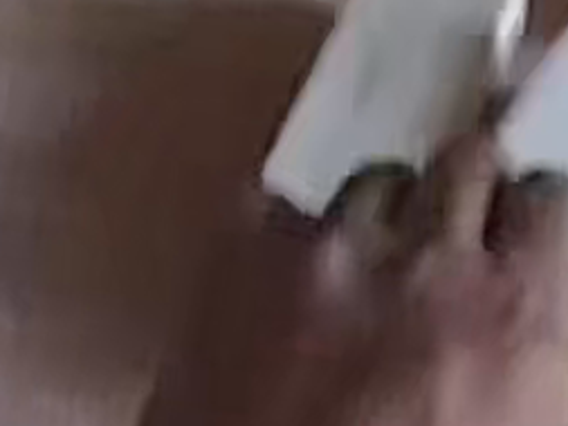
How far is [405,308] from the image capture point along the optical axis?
0.35 m

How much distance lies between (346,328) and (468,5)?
1.270ft

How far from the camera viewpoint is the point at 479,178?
38.4 cm

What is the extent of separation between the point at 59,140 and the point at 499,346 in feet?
1.41

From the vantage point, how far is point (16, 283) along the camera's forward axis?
724 mm

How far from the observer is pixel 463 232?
0.37m

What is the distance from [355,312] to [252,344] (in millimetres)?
21

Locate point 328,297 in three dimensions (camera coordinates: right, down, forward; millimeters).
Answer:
(9, 17, 356)

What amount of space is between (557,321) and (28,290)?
1.302 feet

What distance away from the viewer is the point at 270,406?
13.61 inches

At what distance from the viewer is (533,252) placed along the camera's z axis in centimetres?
36.1

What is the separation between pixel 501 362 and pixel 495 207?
43mm

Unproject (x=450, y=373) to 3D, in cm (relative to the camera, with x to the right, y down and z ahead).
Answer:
(3.2, 3.1, 34.2)

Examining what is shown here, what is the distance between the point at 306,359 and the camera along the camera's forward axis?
350mm

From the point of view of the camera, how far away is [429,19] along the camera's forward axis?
0.71 m

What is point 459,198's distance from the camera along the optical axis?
37.7 cm

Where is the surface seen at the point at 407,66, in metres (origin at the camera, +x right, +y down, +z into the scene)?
(0.049, -0.058, 0.706)
